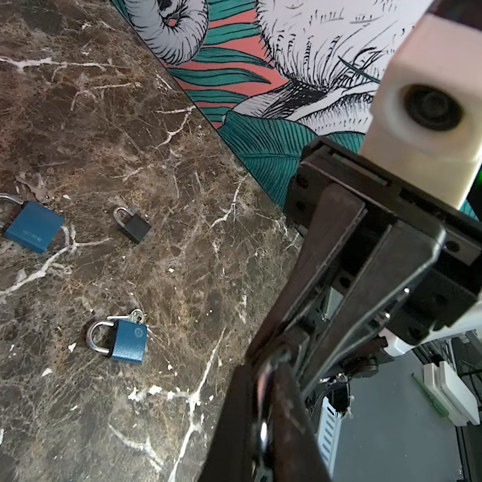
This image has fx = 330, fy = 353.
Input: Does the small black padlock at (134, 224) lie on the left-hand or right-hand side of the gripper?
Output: Left, that's it.
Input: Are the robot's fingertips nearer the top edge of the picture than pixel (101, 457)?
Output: Yes.
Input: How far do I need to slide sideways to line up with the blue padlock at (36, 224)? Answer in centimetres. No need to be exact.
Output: Should be 23 cm to the left.
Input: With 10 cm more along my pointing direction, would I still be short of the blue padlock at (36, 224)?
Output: yes
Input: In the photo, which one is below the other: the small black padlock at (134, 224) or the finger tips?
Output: The finger tips appear below the small black padlock at (134, 224) in the photo.
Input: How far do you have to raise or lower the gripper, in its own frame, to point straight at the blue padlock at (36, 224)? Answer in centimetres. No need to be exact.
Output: The gripper's vertical error to the blue padlock at (36, 224), expressed in its own frame, is 10 cm down.
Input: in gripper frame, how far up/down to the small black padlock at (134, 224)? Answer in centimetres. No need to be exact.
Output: The gripper's vertical error to the small black padlock at (134, 224), expressed in its own frame, is 14 cm down.
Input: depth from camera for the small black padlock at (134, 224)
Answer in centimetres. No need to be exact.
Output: The camera is 44 cm from the small black padlock at (134, 224).
